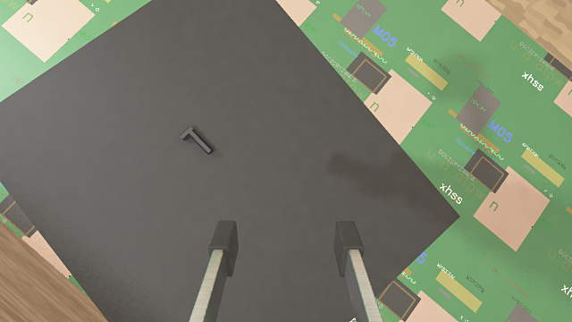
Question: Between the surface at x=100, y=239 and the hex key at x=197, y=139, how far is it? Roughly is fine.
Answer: 0.15 meters.

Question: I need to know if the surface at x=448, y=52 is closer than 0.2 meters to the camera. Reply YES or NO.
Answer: NO.

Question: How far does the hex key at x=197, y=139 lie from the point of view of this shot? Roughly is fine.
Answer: 0.29 meters.

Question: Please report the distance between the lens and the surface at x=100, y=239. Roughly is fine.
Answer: 0.28 meters.

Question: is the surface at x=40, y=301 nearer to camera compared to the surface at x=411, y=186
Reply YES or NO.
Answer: NO.

